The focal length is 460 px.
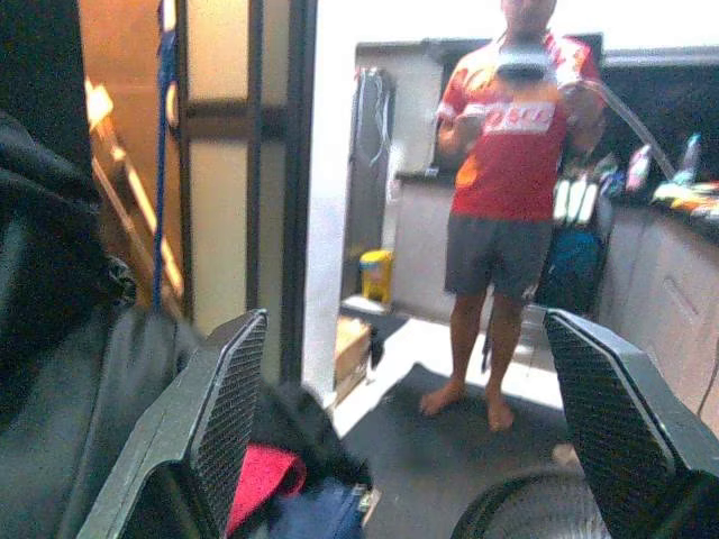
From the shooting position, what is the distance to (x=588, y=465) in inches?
3.61

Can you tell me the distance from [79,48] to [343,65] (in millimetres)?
883

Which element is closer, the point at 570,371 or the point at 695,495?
the point at 695,495

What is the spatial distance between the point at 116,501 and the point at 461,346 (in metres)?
1.64

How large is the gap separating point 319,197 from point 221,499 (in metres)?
1.19

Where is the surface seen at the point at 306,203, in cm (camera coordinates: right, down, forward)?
(-13.4, -15.1, 117.8)

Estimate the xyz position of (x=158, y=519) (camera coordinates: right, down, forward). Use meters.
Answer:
(-0.029, 0.038, 0.067)

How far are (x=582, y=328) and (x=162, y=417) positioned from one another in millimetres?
83

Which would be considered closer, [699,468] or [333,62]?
[699,468]

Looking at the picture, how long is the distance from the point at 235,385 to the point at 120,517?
3.0cm

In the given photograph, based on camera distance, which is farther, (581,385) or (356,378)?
(356,378)

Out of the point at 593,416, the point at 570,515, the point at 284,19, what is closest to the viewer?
the point at 593,416

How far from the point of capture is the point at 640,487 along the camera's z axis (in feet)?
0.24

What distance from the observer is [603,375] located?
85 millimetres

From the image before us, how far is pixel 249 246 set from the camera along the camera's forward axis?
3.440ft

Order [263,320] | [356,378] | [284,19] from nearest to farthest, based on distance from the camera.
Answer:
[263,320] < [284,19] < [356,378]

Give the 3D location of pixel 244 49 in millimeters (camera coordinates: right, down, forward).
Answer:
(-253, -473, 1015)

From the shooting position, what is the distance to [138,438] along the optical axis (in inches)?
2.77

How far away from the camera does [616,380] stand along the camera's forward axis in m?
0.08

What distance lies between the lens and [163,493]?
6.7 centimetres

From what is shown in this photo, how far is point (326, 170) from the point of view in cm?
123.5

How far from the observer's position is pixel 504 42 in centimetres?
133.3

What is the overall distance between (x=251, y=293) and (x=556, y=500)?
755 millimetres
